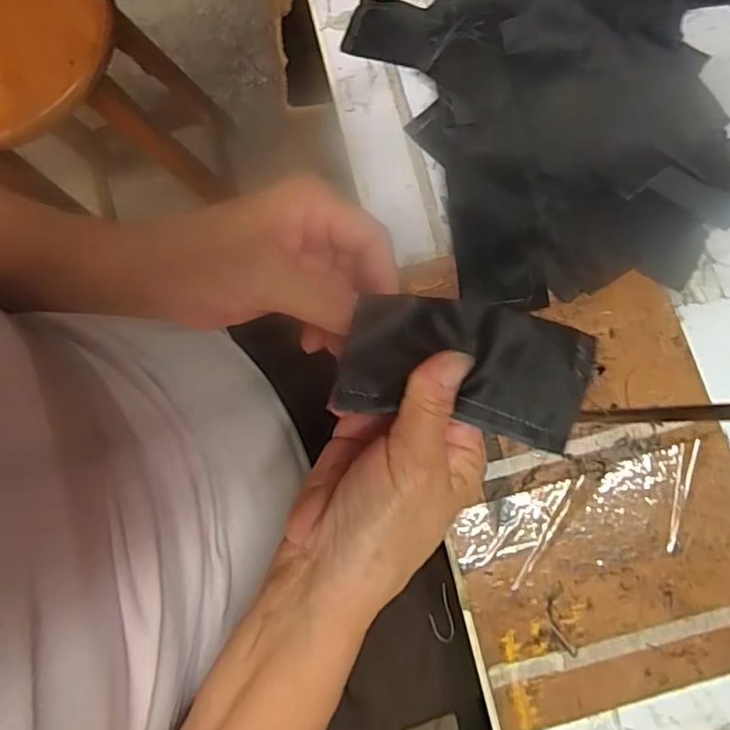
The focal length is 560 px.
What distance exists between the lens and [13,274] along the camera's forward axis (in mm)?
254

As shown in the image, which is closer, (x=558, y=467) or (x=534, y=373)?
(x=534, y=373)

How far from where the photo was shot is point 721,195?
0.35 meters

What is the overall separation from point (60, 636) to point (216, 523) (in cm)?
10.2

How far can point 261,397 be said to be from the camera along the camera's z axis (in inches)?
15.34

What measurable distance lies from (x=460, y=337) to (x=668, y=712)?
10.66 inches

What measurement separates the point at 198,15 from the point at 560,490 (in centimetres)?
138.3

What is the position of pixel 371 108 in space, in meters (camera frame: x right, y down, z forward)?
(0.005, -0.194, 0.393)

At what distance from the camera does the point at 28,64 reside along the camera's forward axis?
0.60 m

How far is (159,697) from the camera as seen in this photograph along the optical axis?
0.915 ft

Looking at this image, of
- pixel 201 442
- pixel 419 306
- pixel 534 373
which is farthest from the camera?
pixel 201 442

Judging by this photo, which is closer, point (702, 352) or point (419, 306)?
point (419, 306)

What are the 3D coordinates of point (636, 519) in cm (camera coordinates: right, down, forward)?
(16.4, 8.7, 35.2)

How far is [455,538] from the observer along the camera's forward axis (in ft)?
1.21

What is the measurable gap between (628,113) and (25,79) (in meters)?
0.63

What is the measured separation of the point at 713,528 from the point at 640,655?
0.08 meters

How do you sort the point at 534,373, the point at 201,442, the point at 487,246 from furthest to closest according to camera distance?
the point at 487,246
the point at 201,442
the point at 534,373

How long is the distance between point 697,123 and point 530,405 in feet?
0.89

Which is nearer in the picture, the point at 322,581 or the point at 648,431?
the point at 322,581

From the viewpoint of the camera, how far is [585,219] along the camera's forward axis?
0.35m

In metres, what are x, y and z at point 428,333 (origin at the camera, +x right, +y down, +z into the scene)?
(0.027, -0.016, 0.233)

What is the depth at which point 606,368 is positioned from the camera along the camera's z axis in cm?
35.4

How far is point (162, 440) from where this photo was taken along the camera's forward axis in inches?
12.14
